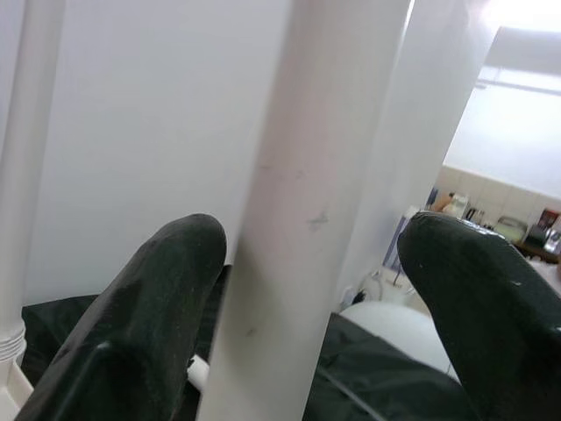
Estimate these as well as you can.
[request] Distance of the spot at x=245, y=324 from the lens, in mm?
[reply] 95
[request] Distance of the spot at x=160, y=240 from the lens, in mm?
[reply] 75
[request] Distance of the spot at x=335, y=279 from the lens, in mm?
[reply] 100
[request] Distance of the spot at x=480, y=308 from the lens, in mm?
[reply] 67
